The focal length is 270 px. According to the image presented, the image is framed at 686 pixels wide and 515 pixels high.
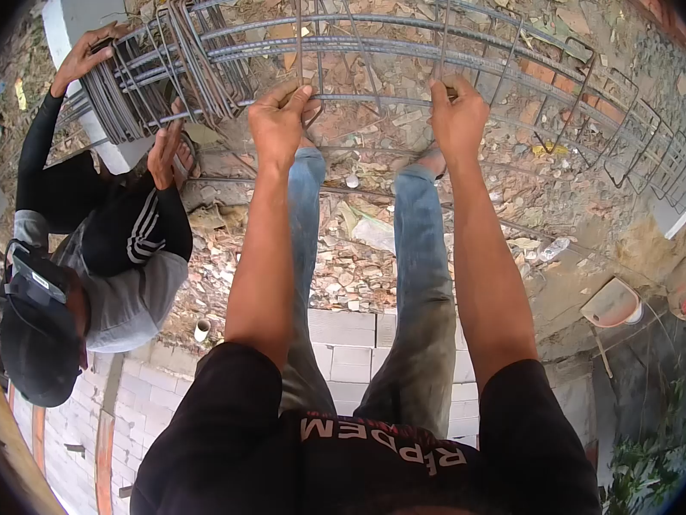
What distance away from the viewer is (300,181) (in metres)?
0.585

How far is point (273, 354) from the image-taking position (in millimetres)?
308

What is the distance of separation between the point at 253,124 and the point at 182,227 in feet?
1.476

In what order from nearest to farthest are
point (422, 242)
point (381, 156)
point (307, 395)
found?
point (307, 395) → point (422, 242) → point (381, 156)

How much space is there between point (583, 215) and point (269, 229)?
116.1cm

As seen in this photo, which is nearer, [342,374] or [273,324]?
[273,324]

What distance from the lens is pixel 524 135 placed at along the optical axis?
567 millimetres

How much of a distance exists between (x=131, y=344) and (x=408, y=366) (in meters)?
0.565

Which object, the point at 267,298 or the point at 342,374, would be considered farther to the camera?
the point at 342,374

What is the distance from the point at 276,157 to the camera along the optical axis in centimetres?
30.4

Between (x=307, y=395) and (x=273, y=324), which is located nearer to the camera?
(x=273, y=324)

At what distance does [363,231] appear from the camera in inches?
38.08

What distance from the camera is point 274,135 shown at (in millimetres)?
298

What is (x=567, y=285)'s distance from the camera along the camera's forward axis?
3.487ft

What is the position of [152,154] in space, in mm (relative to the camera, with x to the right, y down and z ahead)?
(-393, -208, 406)

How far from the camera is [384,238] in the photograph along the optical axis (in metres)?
0.972

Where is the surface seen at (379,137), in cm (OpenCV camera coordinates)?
(9.8, -32.3, 65.6)

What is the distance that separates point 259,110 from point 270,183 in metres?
0.103

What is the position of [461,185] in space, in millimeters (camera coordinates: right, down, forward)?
(151, -92, 304)

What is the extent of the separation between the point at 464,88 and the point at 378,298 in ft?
3.725

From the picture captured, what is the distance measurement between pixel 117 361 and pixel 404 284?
3303 mm

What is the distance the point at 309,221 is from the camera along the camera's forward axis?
559mm

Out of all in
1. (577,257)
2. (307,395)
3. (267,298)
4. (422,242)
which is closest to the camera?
(267,298)
